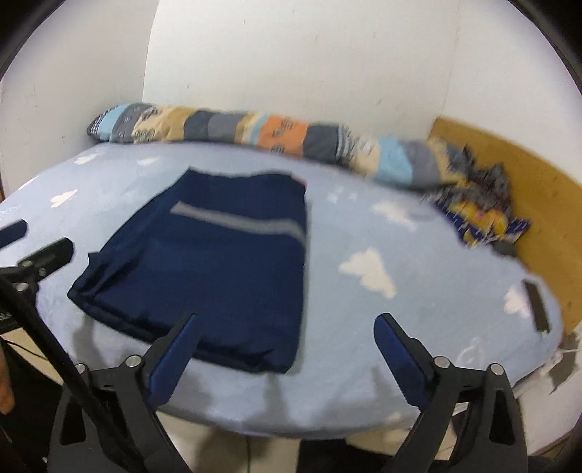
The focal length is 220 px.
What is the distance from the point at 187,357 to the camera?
0.085m

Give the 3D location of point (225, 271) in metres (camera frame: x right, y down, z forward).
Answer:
(-0.064, 0.022, 0.224)

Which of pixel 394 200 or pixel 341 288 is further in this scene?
pixel 394 200

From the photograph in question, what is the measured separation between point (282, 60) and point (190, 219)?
1257 mm

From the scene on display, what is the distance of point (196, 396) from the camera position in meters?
0.162

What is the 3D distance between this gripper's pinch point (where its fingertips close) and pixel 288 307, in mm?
86

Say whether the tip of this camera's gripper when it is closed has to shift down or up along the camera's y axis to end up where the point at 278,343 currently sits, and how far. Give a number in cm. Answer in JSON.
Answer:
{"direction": "down", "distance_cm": 4.4}

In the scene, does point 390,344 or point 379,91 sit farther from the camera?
point 379,91

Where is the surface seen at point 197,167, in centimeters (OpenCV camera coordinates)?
(-24.8, -22.9, 55.2)

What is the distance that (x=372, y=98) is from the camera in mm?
1051

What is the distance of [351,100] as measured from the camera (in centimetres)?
107.8

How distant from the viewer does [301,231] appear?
0.992ft

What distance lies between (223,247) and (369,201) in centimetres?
44.3

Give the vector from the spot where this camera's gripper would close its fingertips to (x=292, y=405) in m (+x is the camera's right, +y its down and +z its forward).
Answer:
(0.003, 0.107, 0.041)

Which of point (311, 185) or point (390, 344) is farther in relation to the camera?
point (311, 185)

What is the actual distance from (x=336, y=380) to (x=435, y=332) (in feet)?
0.538

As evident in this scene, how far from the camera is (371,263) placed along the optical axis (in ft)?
1.105

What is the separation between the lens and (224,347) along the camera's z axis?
170 millimetres

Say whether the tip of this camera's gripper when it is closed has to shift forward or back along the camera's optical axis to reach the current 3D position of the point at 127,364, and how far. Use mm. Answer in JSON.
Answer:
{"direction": "back", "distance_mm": 71}

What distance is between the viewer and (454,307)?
284 millimetres

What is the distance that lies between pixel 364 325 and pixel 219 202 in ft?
0.846

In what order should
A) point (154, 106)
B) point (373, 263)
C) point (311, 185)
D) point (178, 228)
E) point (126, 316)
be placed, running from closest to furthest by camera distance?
point (126, 316)
point (178, 228)
point (373, 263)
point (311, 185)
point (154, 106)

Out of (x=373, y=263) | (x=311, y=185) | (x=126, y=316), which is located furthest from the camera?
(x=311, y=185)

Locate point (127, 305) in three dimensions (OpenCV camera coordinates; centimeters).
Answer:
(-16.0, 5.5, 17.7)

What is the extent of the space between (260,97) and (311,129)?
0.622 meters

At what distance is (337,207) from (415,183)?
453 millimetres

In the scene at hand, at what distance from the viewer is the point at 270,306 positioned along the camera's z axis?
205mm
